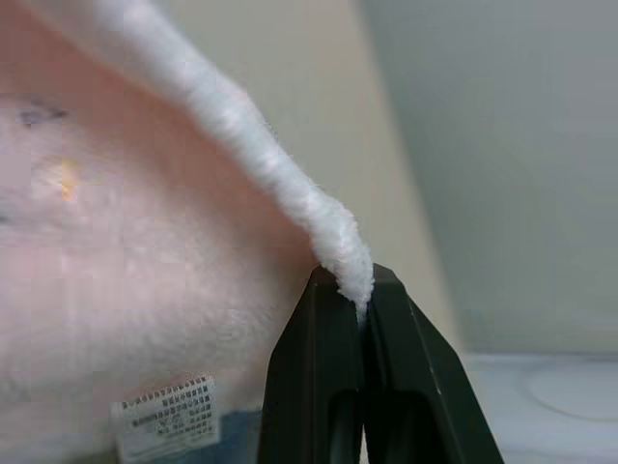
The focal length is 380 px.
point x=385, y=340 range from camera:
0.065 metres.
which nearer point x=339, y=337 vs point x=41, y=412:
Point x=339, y=337.
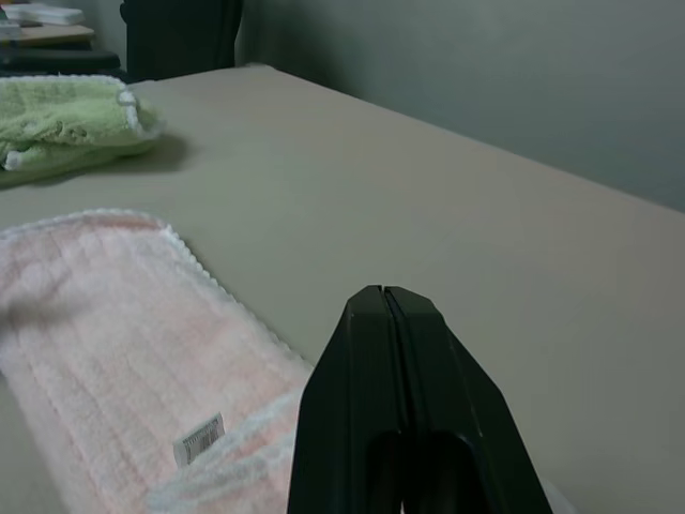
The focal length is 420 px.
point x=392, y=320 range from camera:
0.075 metres.
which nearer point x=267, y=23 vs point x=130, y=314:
Point x=130, y=314.
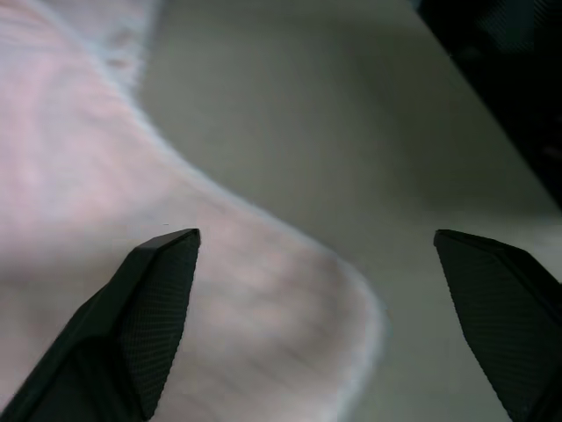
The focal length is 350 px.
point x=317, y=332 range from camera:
0.125 metres.
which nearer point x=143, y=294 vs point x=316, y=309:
Point x=143, y=294.
